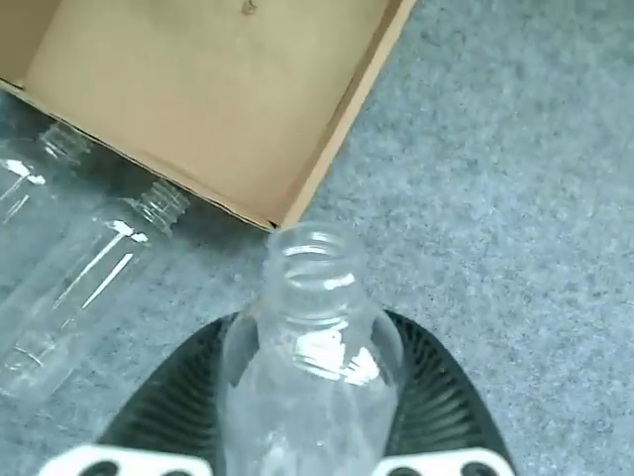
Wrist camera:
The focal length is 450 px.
Prompt: Distance, the cardboard box at pixel column 327, row 149 to the spot at column 594, row 382? Roughly is fine.
Response: about 21 cm

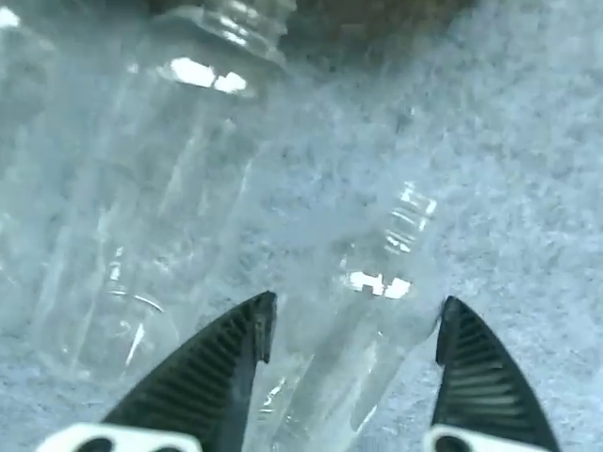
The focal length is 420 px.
Prompt: Distance, the spot at column 157, row 119 to the spot at column 474, row 211? Roughly is fine.
Response: about 10 cm

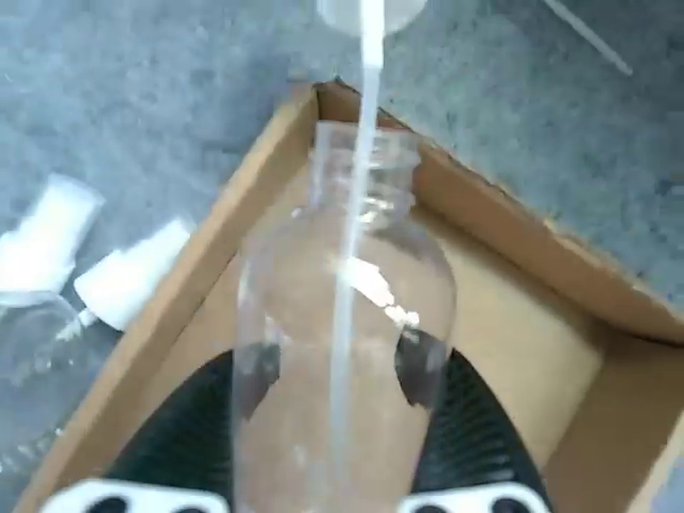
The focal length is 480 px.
Prompt: Distance, the spot at column 424, row 50 to the cardboard box at pixel column 513, row 229? Roughly is fine.
Response: about 8 cm

